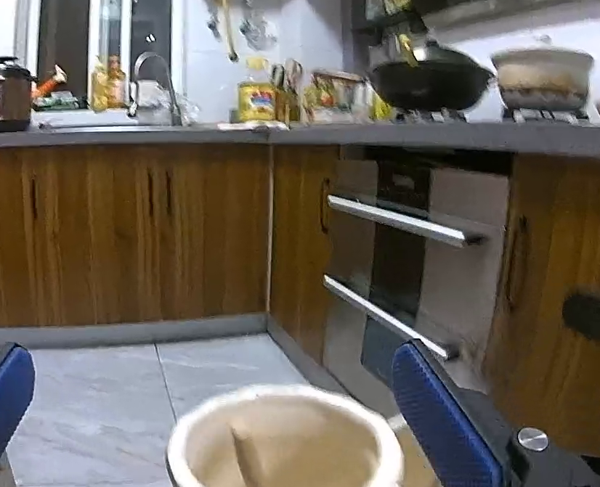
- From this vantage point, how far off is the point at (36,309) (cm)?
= 136.5
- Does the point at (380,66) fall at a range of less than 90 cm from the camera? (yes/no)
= No
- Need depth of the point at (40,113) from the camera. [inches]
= 67.7
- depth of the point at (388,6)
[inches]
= 61.2
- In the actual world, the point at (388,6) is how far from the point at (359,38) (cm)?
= 33.8
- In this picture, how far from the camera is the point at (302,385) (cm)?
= 139.1
